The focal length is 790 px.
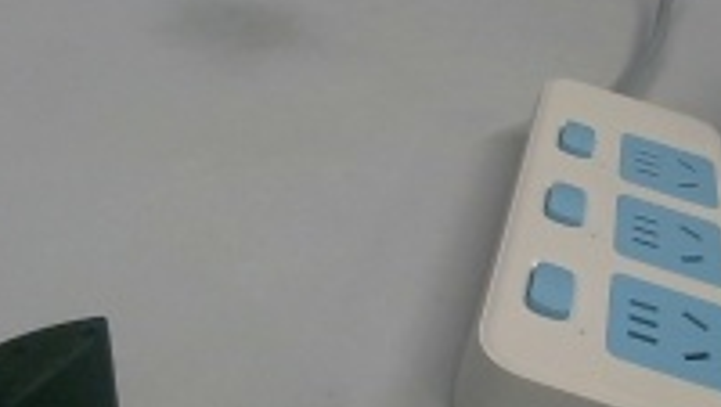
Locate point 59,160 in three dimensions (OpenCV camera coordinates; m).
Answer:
(-0.096, -0.013, 0.263)

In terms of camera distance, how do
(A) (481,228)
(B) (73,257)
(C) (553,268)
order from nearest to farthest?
(C) (553,268) → (B) (73,257) → (A) (481,228)

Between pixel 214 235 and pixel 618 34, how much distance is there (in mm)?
283

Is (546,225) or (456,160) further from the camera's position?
(456,160)

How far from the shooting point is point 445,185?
0.285 meters

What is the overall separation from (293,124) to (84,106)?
73mm

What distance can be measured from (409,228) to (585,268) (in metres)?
0.070

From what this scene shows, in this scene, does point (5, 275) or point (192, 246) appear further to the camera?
point (192, 246)

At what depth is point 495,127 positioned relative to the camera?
1.073 ft

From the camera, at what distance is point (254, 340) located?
21.1 centimetres

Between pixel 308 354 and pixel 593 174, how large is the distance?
0.109 meters

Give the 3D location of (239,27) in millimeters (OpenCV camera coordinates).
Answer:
(-52, -76, 360)

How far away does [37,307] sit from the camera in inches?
8.26

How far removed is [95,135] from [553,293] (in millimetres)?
166

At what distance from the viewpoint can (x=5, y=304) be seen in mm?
209

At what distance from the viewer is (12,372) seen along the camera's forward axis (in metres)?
0.076

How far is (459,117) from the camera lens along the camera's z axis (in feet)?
1.074

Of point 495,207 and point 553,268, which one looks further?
point 495,207

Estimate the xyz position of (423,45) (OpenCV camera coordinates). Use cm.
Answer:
(3.1, -7.4, 37.8)

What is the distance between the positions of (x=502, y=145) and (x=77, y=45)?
171 mm

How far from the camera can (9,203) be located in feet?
0.793

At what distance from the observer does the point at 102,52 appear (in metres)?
0.323

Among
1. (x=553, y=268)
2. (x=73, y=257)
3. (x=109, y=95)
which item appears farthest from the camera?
(x=109, y=95)
